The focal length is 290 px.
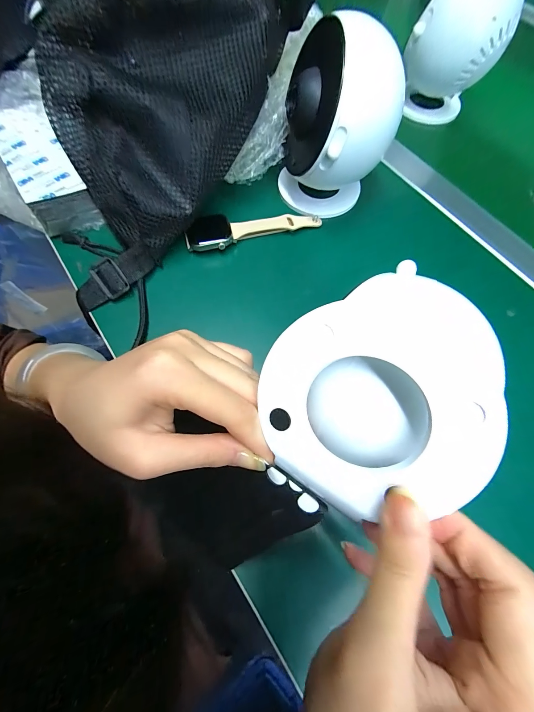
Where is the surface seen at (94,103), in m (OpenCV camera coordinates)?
(-0.116, -0.169, 0.205)

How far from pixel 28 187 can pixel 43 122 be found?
3.15 inches

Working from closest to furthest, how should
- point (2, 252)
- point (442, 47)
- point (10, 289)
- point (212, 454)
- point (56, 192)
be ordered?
point (212, 454)
point (56, 192)
point (442, 47)
point (2, 252)
point (10, 289)

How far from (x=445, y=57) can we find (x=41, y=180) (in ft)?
1.396

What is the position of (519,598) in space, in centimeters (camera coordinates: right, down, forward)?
(7.4, 7.2, 8.1)

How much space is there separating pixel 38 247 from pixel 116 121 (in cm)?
29.3

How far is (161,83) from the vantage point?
21.7cm

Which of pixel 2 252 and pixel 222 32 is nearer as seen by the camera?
pixel 222 32

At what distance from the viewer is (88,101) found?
0.204m

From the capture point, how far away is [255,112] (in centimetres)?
27.0

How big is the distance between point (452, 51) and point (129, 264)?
1.314ft

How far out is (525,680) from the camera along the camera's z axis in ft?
0.231

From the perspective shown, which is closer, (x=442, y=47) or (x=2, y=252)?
(x=442, y=47)

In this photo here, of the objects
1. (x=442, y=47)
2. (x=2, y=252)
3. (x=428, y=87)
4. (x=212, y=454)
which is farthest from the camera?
(x=2, y=252)

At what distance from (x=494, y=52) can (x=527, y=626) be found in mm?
479

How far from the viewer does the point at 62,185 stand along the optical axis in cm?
25.4

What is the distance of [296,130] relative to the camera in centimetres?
25.6

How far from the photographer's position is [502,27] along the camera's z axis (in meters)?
0.291

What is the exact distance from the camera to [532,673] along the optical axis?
0.071 metres

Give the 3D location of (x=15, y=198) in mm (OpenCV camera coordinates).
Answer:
(-229, -142, 276)

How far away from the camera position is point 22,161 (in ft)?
0.856

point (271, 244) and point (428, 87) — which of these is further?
point (428, 87)

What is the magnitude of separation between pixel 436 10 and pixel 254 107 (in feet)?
0.715
